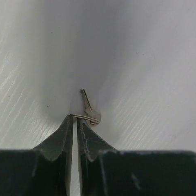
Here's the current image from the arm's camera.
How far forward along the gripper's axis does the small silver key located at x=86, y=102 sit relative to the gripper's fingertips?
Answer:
roughly 1.1 cm
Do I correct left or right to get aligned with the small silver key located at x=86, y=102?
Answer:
right
